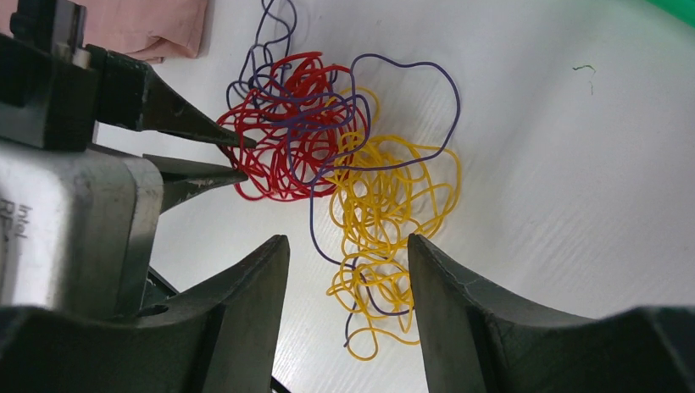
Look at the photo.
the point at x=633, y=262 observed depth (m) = 0.200
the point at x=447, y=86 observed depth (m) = 0.228
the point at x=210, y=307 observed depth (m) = 0.076
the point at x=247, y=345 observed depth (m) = 0.091
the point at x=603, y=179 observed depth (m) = 0.201
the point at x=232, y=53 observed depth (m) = 0.288
